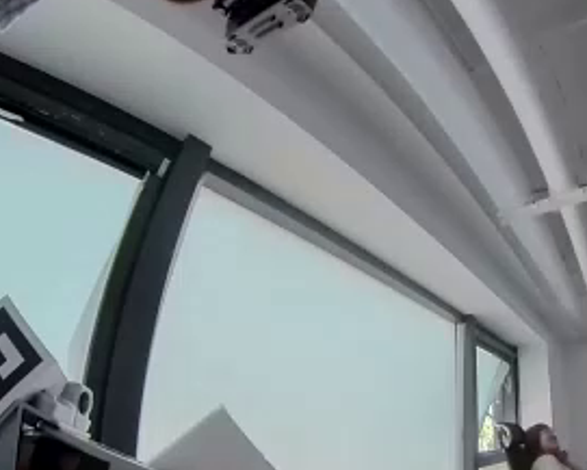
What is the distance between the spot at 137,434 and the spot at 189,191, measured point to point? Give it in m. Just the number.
0.61
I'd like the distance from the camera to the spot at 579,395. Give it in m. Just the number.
2.16
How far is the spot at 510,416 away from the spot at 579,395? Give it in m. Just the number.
1.20
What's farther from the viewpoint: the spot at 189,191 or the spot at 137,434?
spot at 189,191
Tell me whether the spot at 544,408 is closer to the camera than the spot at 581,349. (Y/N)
Y
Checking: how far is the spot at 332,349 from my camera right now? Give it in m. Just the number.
1.26
